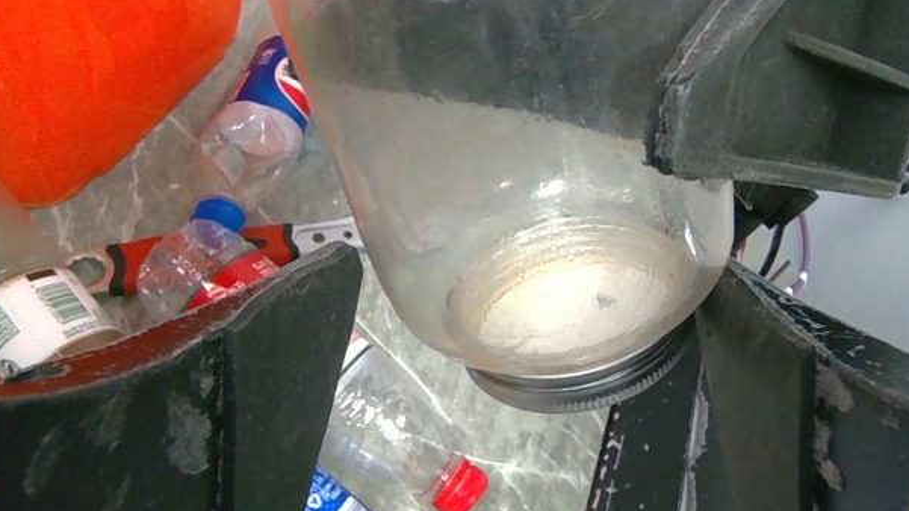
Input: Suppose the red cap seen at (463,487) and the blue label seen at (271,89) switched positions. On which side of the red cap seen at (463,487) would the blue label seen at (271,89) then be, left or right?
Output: right
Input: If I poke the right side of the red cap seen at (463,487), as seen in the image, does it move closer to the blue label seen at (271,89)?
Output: yes
